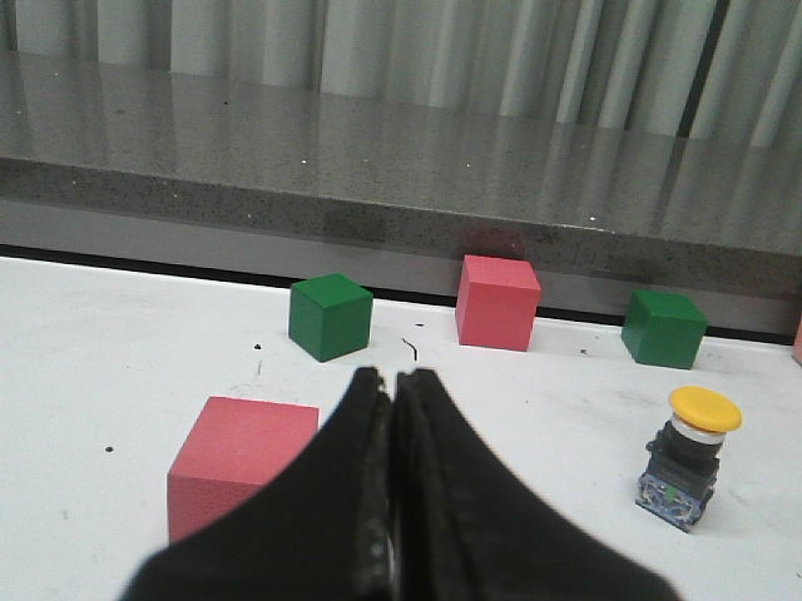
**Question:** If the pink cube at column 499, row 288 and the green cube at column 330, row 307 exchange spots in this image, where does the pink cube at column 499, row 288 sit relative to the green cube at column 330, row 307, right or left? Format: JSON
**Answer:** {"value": "left"}

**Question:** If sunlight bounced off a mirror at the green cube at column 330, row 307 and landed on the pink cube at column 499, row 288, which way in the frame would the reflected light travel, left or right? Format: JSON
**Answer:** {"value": "right"}

